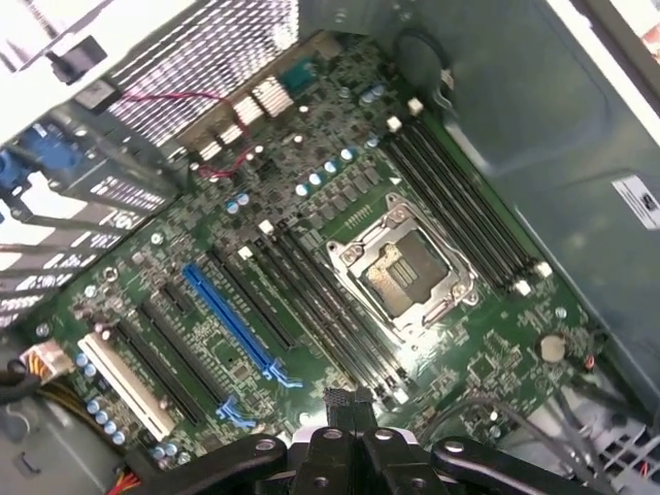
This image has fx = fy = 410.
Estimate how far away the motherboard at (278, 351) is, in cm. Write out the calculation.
True size ≈ 30.6 cm
Endpoints: (155, 458), (481, 177)
Apparent size = √((481 − 155)² + (458 − 177)²) = 430 px
Depth = focal length × true size ÷ apparent size = 410 × 30.6 ÷ 430 = 29.2 cm
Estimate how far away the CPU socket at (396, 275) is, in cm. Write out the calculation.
True size ≈ 7.6 cm
Endpoints: (366, 306), (440, 233)
Apparent size = √((440 − 366)² + (306 − 233)²) = 104 px
Depth = focal length × true size ÷ apparent size = 410 × 7.6 ÷ 104 = 30.0 cm
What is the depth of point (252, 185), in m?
0.292
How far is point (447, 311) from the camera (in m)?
0.295
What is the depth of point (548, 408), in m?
0.318
